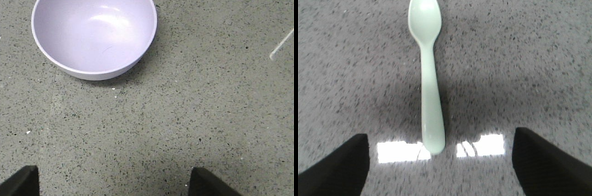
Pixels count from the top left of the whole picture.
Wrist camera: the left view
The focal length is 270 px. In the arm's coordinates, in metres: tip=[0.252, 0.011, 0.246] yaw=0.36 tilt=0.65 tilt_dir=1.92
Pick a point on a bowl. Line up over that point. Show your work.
Bowl: pixel (95, 32)
Where the gripper would land: (110, 192)
Offset right in the image ≈ -0.024 m
Offset up in the image ≈ 0.193 m
Image right, in the arm's axes = (cos(yaw), sin(yaw)) = (cos(0.36), sin(0.36)) = (0.936, 0.352)
Image up, in the arm's axes = (-sin(yaw), cos(yaw)) = (-0.352, 0.936)
Move = offset right × image right + offset up × image up = -0.024 × (0.936, 0.352) + 0.193 × (-0.352, 0.936) = (-0.090, 0.172) m
Goal = tip + move = (0.252, 0.011) + (-0.090, 0.172) = (0.162, 0.183) m
Distance to move = √((-0.090)² + 0.172²) = 0.194 m
Already lined up (within 0.02 m)? 0.194 ≥ 0.02, so no
